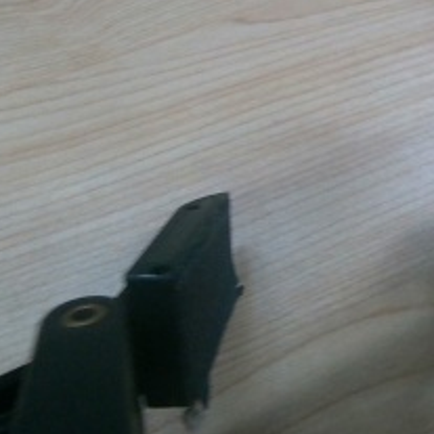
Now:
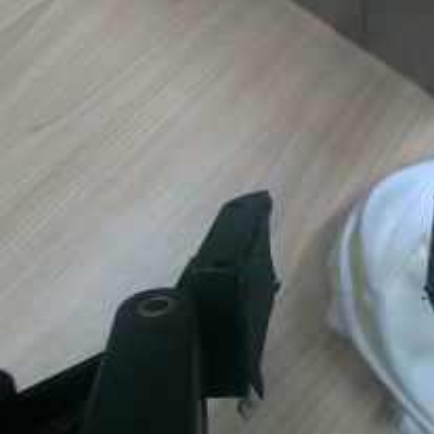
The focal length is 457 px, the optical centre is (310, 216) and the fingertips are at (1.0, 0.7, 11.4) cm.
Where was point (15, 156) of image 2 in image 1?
[198, 43]
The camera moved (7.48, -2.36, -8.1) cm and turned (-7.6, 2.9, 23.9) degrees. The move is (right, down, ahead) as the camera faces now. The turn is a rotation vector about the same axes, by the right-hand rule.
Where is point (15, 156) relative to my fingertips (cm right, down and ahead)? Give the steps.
Same point in image 1: (198, 43)
Lens distortion: small
With the camera's turn undone = (198, 43) rotated by (7.6, -2.9, -23.9) degrees = (89, 39)
Shift in y = 39 - 156 = -117 px
Pixels from centre = 39 - 216 = -177 px
Depth = (focal length * move down - pixels from centre * move ahead) / shift = (457 * (-2.36) - (-177) * (-8.1)) / (-117) = (-1078.52 - 1433.7) / (-117) = -2512.22 / (-117) = 21.5 cm
Right of the camera = (x - centre x) * depth / focal length = (15 - 310) * 21.5 / 457 = -13.9 cm
Down from the camera = (y - centre y) * depth / focal length = (156 - 216) * 21.5 / 457 = -2.8 cm
Offset = (right, down, depth) - fingertips = (-13.9, -2.8, 21.5) - (1.0, 0.7, 11.4) = (-14.9, -3.5, 10.1) cm
Between the fingers? no
